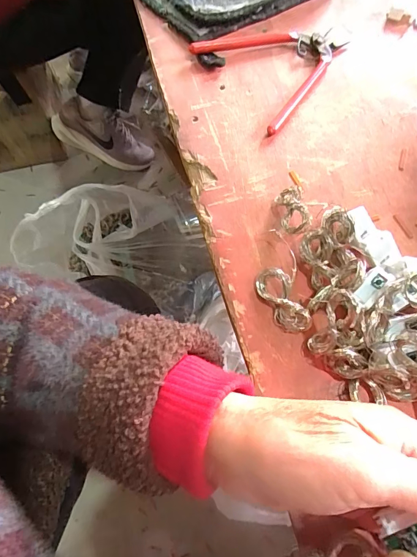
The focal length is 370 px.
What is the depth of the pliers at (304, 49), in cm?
34.1
